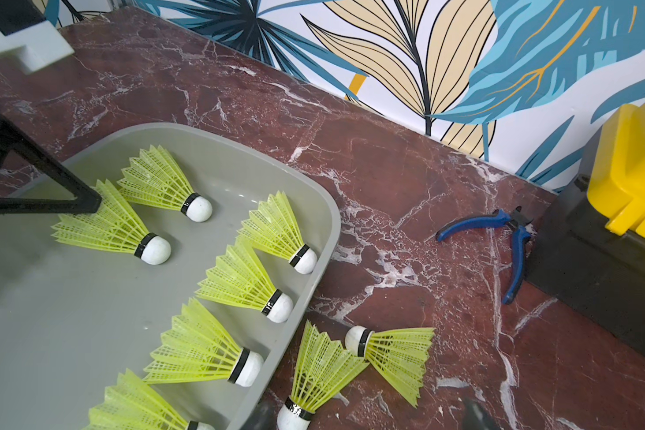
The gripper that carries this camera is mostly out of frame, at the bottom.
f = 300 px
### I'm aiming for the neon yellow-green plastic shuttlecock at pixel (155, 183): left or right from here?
Left.

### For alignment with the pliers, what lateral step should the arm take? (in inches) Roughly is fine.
Right 6 in.

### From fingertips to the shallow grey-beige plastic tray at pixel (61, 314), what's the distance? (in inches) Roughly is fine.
12 in.

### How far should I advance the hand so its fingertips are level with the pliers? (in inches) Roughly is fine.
12 in.

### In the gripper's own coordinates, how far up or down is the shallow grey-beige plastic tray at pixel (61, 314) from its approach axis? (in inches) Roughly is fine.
Down 3 in.

